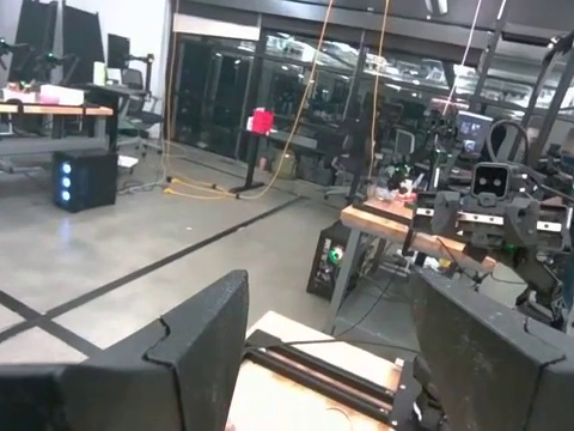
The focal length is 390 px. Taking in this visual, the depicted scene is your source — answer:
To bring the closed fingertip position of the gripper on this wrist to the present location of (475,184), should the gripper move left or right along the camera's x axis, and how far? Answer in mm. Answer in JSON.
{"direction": "right", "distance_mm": 246}

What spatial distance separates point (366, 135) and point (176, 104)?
2803mm

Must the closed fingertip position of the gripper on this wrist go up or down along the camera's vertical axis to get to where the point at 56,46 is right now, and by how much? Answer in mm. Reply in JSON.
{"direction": "up", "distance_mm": 1574}

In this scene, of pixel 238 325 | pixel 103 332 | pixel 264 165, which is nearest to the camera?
pixel 238 325

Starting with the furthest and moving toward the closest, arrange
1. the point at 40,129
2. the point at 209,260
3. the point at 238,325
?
the point at 40,129 → the point at 209,260 → the point at 238,325

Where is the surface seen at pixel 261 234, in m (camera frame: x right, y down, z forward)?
(-0.241, 0.178, 3.722)

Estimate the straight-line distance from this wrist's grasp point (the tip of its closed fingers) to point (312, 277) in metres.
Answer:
2.657

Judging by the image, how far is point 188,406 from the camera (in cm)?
6.3

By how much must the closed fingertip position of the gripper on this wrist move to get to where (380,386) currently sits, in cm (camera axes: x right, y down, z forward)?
(17.6, 32.3, 65.9)

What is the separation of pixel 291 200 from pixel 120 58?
2499 millimetres

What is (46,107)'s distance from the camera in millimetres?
3079

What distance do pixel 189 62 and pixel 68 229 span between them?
314.7 cm

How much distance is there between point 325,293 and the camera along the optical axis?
8.767 feet

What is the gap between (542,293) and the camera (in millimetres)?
666

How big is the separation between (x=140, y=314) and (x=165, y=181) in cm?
262.1

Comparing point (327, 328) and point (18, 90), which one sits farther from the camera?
point (18, 90)

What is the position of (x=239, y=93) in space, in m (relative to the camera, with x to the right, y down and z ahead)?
(-0.616, -1.596, 5.136)

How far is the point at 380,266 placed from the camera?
286.6 centimetres

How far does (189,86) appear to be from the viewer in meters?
5.383

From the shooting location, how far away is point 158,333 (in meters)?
0.068

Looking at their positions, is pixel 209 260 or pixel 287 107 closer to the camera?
pixel 209 260

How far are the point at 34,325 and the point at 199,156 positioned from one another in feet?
13.281

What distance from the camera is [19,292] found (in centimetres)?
223.9

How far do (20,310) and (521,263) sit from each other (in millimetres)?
2384

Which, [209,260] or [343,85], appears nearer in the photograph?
[209,260]

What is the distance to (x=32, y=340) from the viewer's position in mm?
1918

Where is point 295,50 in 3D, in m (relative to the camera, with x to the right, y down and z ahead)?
(0.112, -1.969, 4.649)
